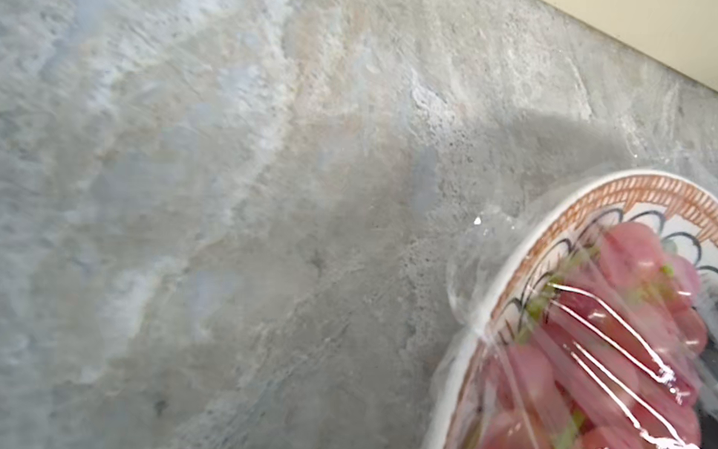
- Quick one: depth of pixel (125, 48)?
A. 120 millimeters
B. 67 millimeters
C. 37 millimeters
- A
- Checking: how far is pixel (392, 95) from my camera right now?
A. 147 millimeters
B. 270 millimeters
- A
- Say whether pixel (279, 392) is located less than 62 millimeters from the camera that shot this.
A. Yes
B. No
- B
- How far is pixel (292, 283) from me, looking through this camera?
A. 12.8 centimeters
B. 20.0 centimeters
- A
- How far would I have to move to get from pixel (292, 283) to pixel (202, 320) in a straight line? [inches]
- 0.8 inches
